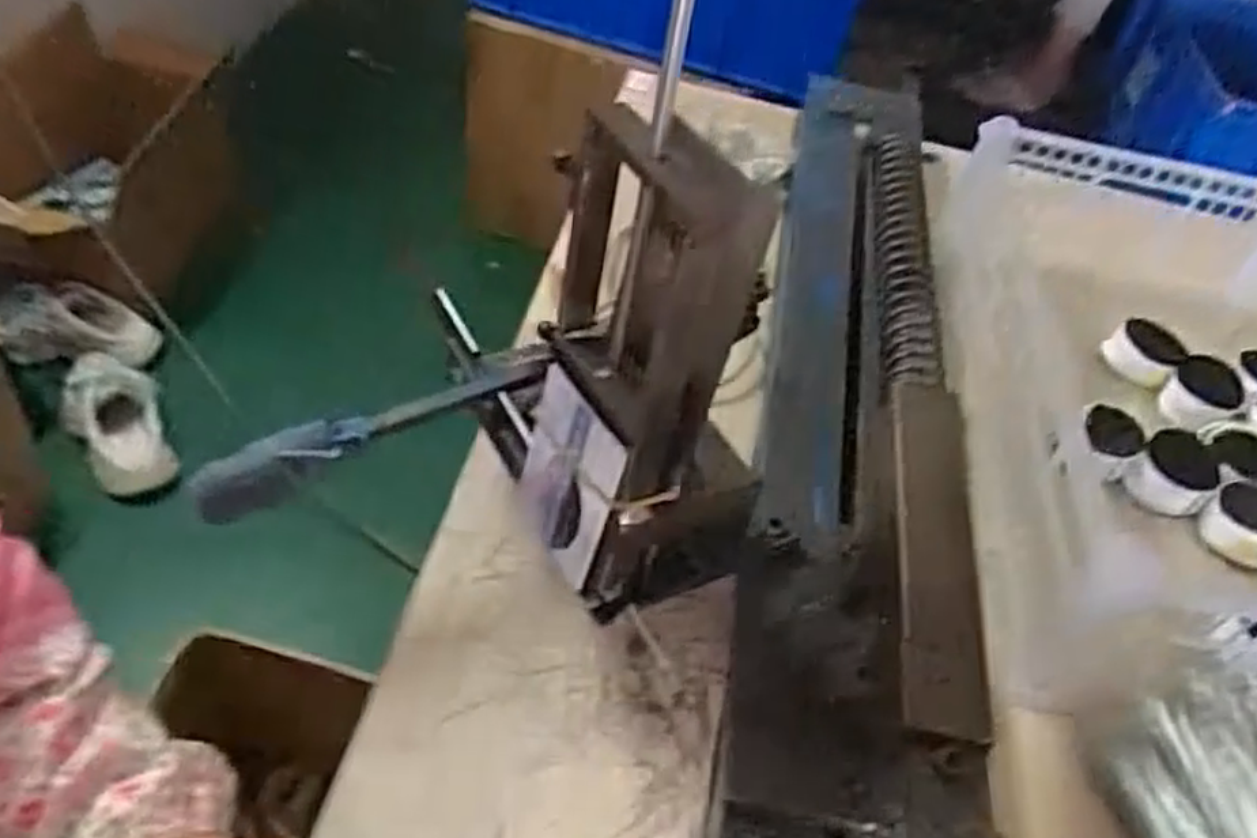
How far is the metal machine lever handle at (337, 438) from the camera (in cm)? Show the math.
Opposite edges: (193, 507), (539, 343)
True size ≈ 17.7 cm
Size in pixels = sqrt((539 - 193)^2 + (507 - 343)^2) = 383 px
Focal length ≈ 980 px
Depth = focal length * true size / size in pixels = 980 * 17.7 / 383 = 45.3 cm
